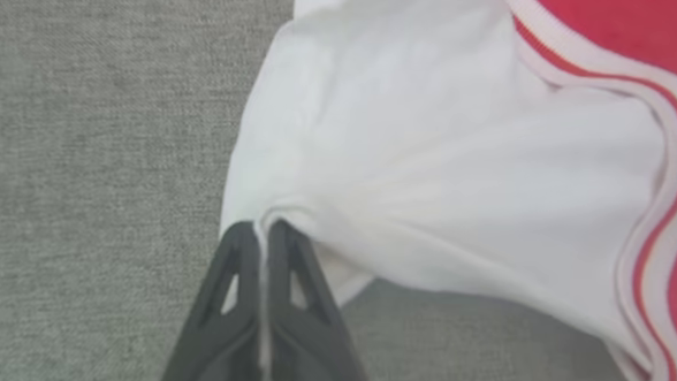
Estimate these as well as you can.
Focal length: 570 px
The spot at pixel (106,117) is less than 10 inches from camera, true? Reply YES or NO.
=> YES
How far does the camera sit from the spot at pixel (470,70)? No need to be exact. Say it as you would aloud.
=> Six inches
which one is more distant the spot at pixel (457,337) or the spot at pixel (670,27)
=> The spot at pixel (670,27)
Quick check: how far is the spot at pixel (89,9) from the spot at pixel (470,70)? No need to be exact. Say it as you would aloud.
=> Four inches
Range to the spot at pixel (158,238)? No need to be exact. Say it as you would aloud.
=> Five inches
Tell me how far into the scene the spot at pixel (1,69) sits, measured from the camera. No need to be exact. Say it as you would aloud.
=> Five inches
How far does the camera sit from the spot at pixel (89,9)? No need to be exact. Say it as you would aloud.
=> Six inches
